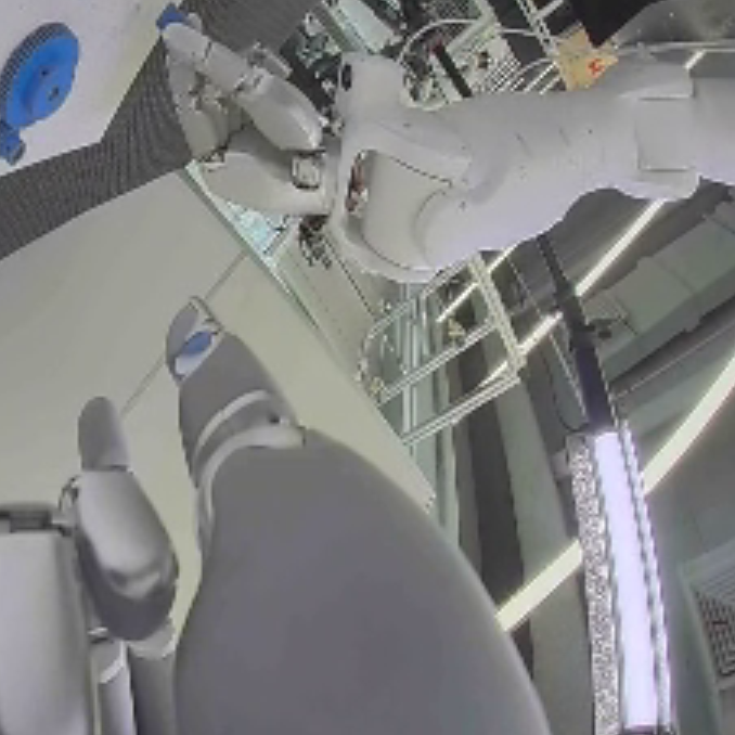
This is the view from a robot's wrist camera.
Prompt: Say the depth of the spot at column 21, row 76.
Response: Measured from the camera, the spot at column 21, row 76 is 0.194 metres away.

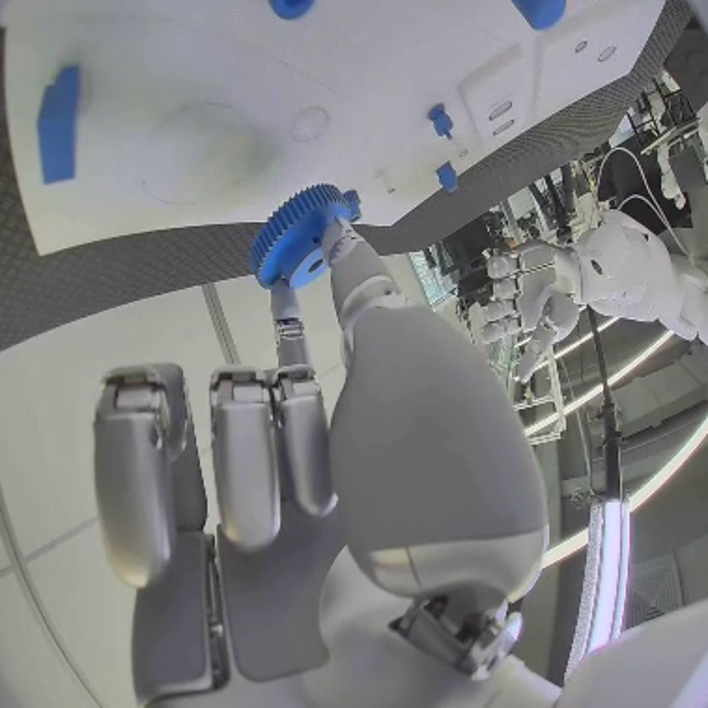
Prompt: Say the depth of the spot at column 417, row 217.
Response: Measured from the camera, the spot at column 417, row 217 is 0.411 metres away.

